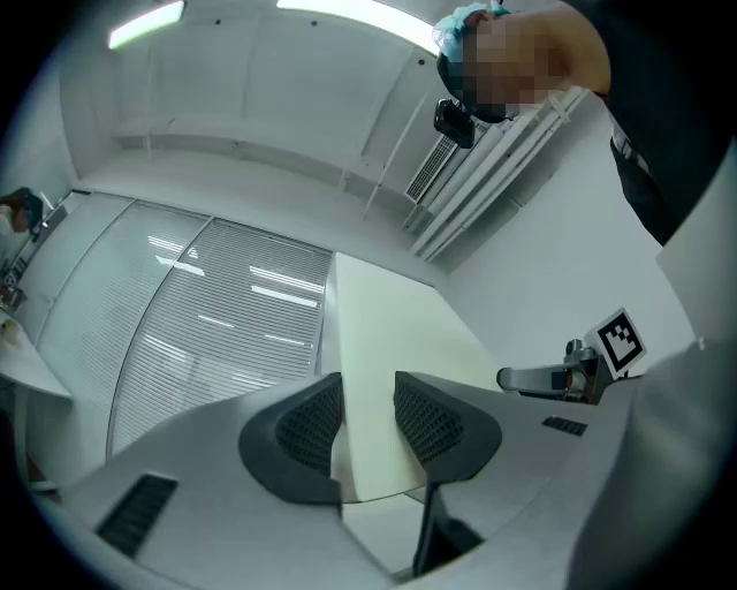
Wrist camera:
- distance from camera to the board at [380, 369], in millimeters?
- It's roughly 118 mm from the lens.
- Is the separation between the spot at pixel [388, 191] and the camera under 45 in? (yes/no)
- no
